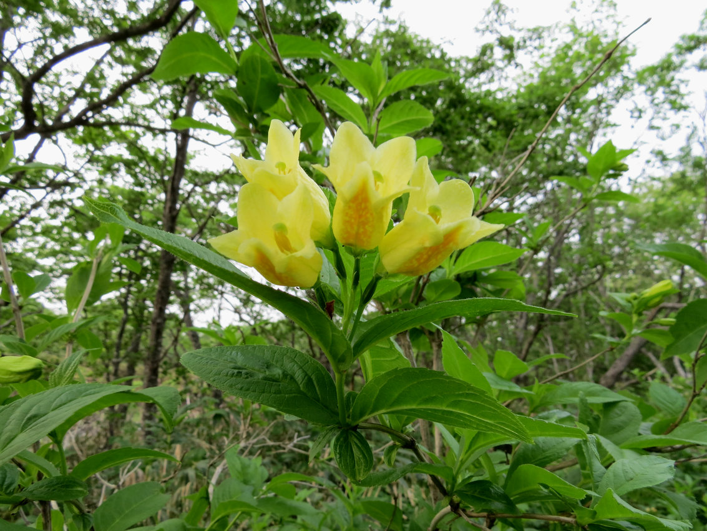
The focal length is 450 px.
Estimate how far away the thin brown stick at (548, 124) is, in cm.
26.8
